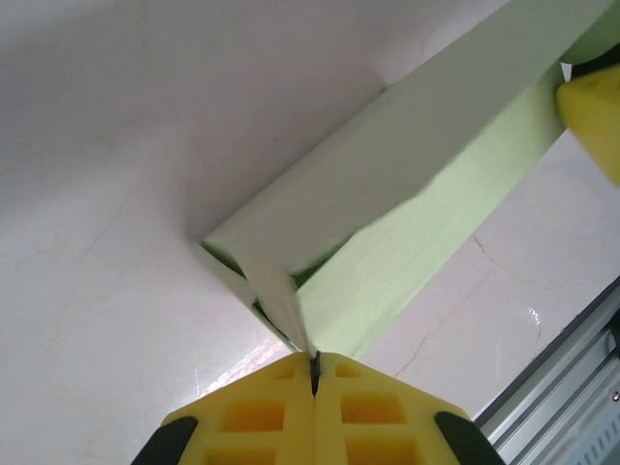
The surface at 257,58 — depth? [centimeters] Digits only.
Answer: 20.4
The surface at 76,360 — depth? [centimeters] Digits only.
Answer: 18.4
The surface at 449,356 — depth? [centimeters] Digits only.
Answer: 27.7
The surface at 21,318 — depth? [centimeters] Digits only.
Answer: 17.4
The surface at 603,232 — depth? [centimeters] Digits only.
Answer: 33.2
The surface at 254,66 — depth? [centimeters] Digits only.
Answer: 20.3
